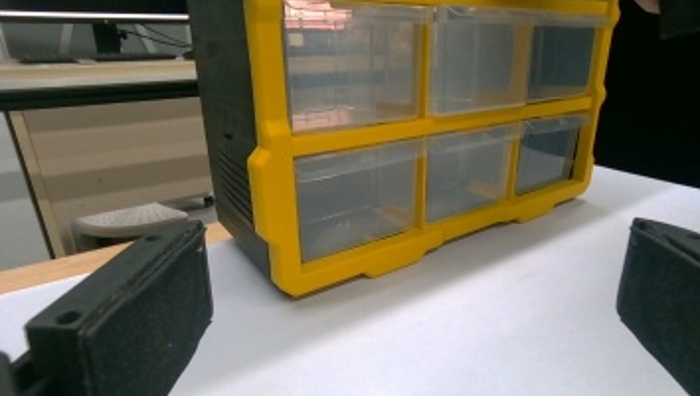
point (293,60) depth from viewpoint: 27 centimeters
deeper object, point (293,149) vs point (519,248): point (519,248)
point (519,248) distance from point (432,264): 9 centimeters
point (691,200) distance from lens: 49 centimeters
point (358,38) range from camera: 29 centimeters
depth to point (432,264): 36 centimeters
viewer distance to point (578,391): 23 centimeters
Euclidean point (358,38)–point (578,391): 25 centimeters
